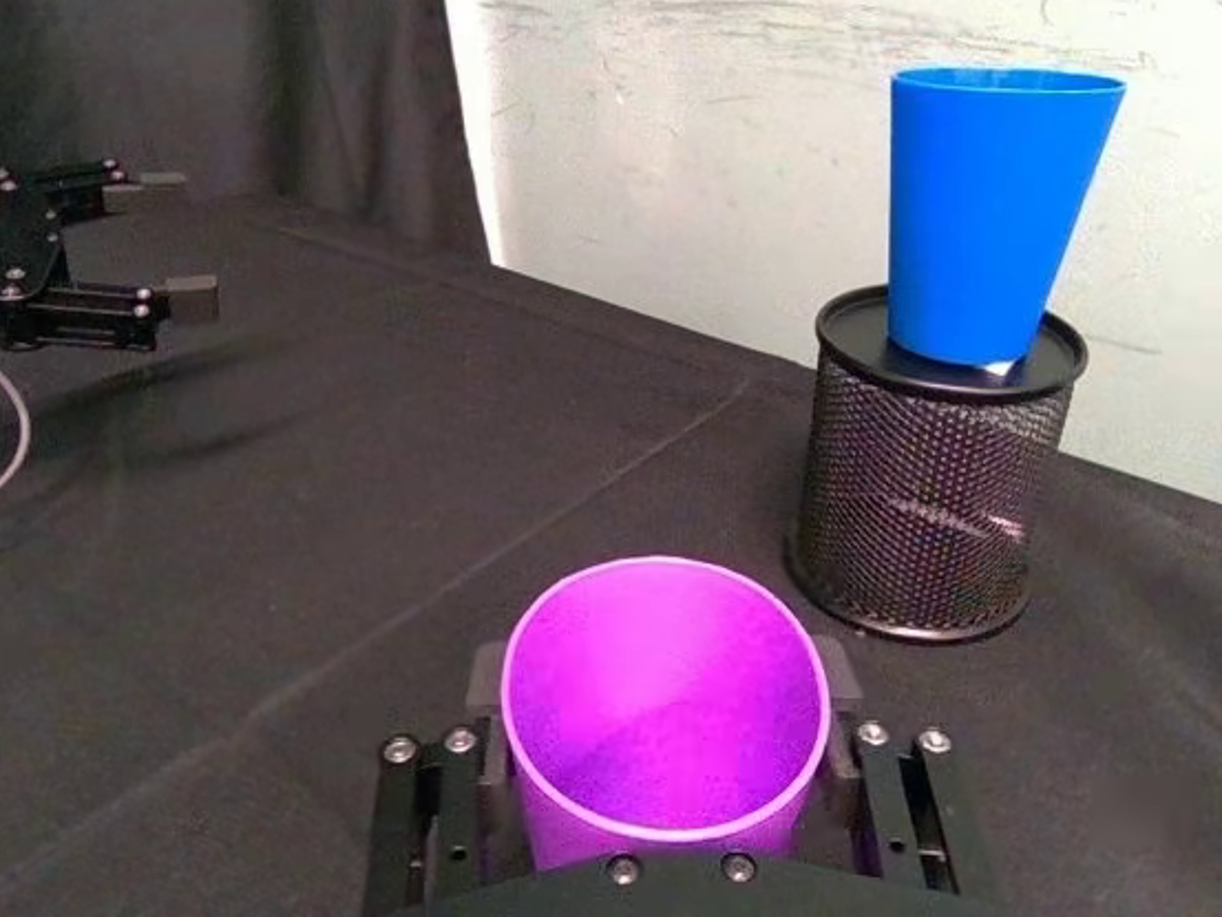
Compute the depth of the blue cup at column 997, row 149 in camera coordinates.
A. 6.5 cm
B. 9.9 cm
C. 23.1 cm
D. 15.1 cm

C.

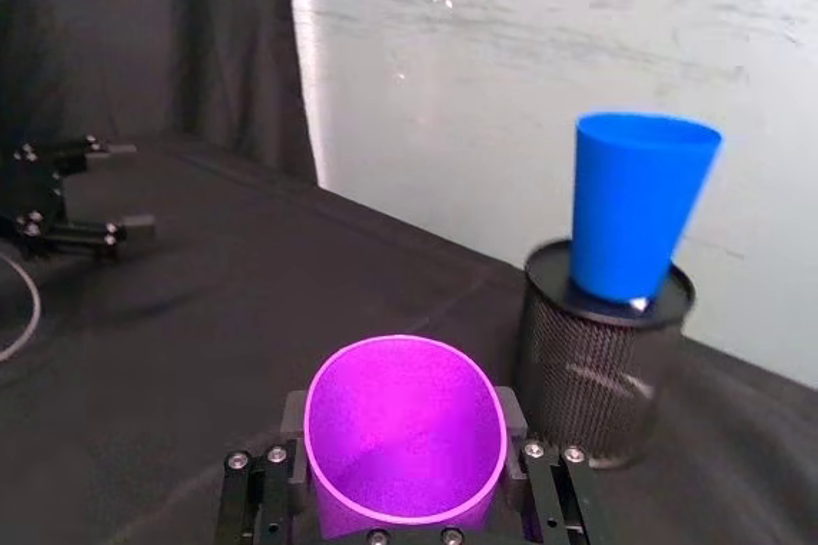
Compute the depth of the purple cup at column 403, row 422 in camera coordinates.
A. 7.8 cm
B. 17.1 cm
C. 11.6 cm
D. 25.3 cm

B.

